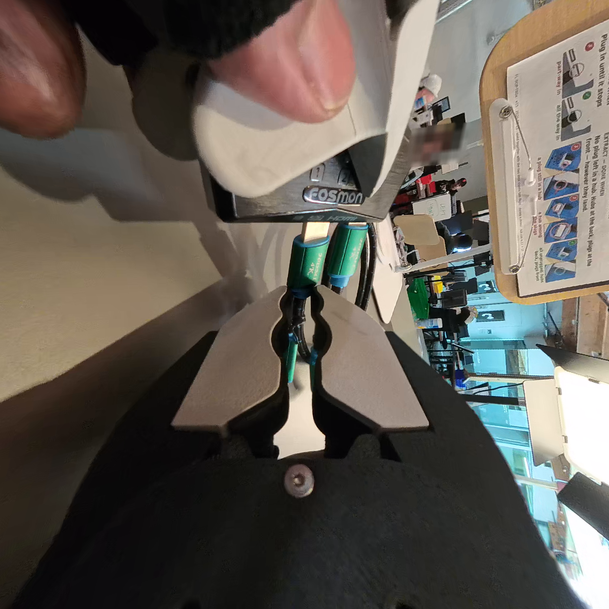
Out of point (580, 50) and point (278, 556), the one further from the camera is point (580, 50).
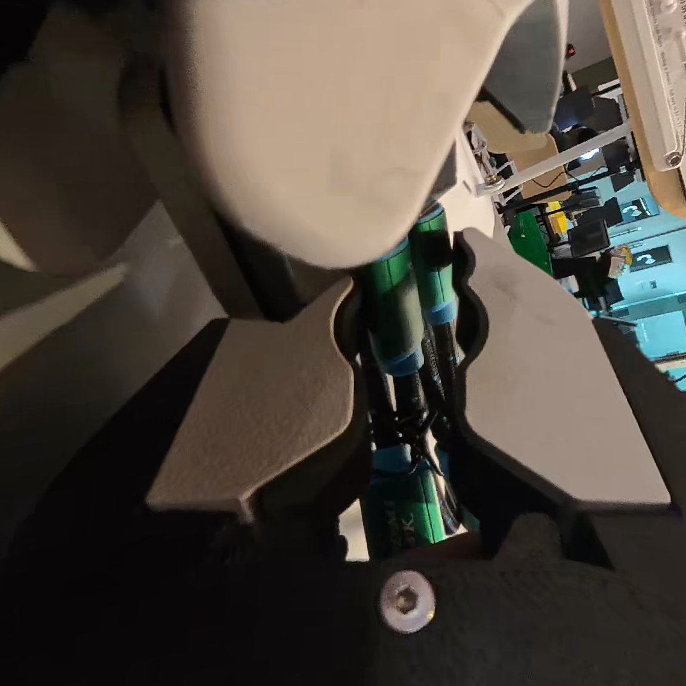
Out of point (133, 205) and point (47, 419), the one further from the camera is point (47, 419).
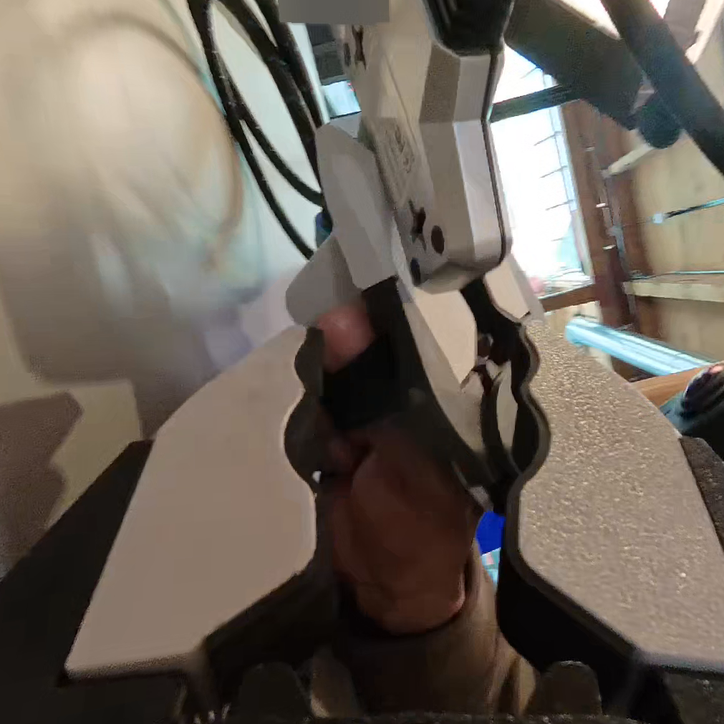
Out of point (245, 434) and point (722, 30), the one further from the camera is point (722, 30).
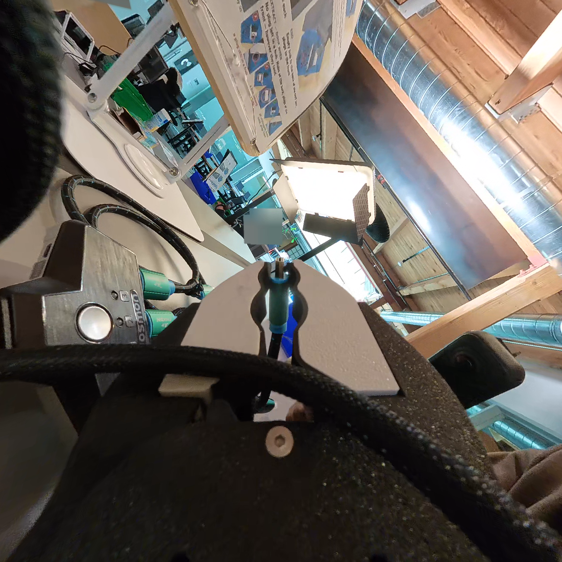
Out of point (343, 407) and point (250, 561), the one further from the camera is point (343, 407).
